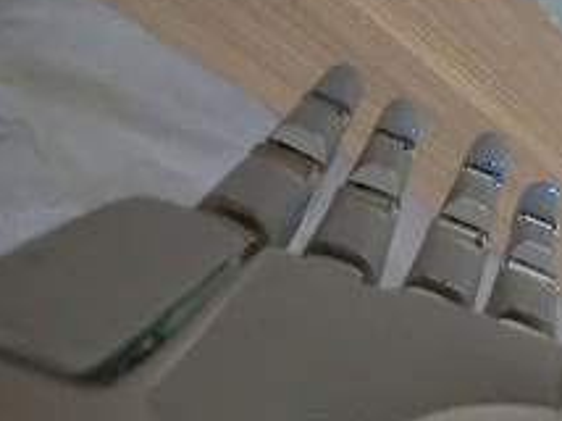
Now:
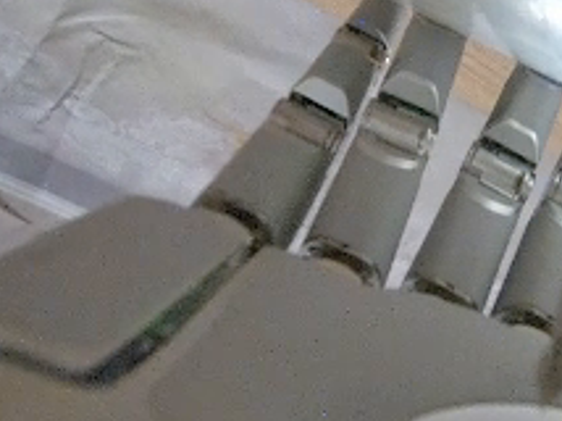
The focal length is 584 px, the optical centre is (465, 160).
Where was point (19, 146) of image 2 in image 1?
out of view
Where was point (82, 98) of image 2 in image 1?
out of view
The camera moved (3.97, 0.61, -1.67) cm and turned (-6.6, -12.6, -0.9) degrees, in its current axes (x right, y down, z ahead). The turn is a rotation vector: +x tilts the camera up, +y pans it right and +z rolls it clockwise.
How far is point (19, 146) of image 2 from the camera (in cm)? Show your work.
Same point in image 1: out of view, so can't triangulate
Estimated depth: about 35.7 cm
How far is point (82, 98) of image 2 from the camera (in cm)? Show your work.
Same point in image 1: out of view, so can't triangulate
Estimated depth: about 37.6 cm
